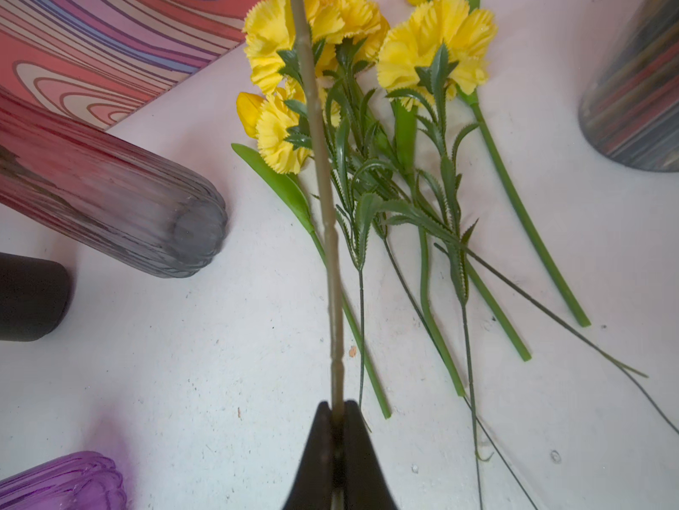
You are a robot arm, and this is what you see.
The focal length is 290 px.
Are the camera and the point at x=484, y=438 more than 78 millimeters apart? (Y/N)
Y
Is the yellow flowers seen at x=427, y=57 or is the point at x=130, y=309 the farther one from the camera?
The point at x=130, y=309.
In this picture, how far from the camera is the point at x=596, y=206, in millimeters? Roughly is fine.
182 millimeters or so.
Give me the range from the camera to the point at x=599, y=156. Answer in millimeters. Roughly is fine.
Depth: 188 millimeters.
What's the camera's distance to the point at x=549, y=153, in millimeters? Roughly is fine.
Roughly 201 millimeters.
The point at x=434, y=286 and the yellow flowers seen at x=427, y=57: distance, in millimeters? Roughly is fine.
Roughly 143 millimeters in a straight line.
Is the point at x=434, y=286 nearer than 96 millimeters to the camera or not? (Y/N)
N
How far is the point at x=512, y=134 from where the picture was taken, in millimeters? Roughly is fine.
About 214 millimeters from the camera.
